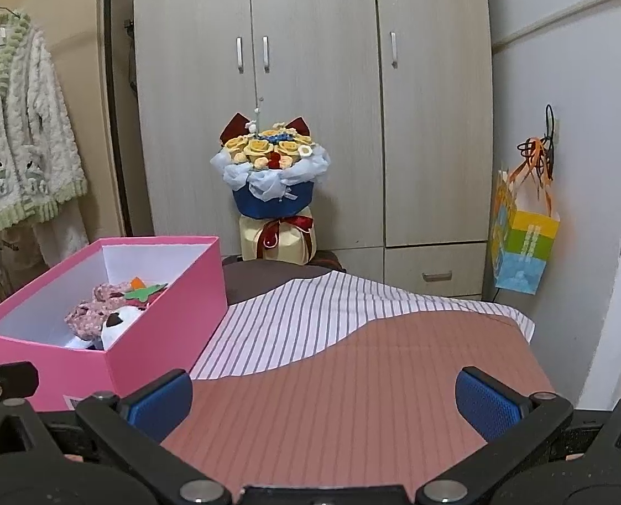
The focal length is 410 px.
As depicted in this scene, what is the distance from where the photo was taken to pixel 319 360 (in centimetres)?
45.4

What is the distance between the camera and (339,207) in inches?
46.86

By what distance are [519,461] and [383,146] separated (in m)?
1.14

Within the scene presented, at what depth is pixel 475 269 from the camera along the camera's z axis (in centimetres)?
126.8

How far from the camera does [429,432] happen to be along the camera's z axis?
13.09 inches

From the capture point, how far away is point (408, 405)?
0.37m

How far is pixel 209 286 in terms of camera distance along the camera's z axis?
1.650ft

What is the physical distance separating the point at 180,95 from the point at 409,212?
0.75 metres

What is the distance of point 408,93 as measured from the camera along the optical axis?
3.552 feet

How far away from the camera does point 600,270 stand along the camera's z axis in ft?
2.05

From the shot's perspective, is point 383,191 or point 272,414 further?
point 383,191

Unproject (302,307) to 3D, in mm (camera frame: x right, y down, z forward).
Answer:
(-11, 74, 553)

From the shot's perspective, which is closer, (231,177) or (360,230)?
(231,177)

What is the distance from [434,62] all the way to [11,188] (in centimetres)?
122.7

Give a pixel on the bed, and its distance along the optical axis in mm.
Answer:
(372, 386), 405 mm

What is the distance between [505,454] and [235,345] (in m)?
0.45

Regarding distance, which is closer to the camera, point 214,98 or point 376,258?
point 214,98

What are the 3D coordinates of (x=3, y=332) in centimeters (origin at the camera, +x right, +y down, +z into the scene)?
(-34.6, 8.2, 36.3)
